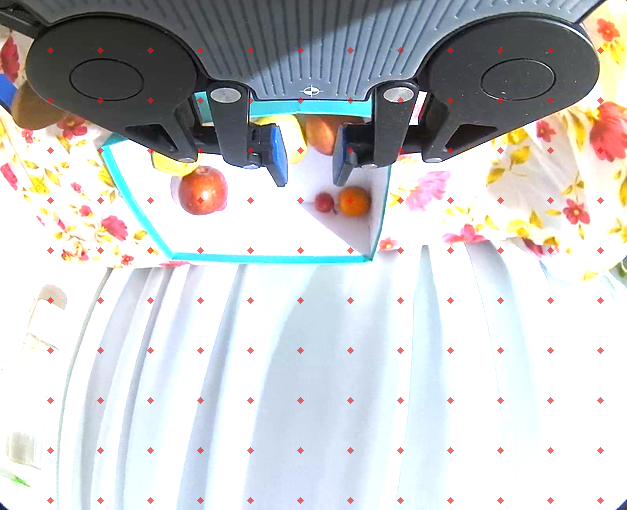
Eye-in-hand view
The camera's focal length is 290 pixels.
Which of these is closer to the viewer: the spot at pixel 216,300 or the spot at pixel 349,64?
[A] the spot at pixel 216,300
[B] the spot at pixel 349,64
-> [B] the spot at pixel 349,64
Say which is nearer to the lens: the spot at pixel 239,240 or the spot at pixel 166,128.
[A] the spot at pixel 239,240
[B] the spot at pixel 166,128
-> [B] the spot at pixel 166,128
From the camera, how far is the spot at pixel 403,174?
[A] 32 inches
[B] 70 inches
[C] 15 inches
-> [C] 15 inches
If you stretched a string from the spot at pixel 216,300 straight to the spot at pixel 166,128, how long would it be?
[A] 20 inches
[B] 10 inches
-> [A] 20 inches
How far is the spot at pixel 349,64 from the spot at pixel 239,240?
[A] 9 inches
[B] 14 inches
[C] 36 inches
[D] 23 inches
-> [B] 14 inches
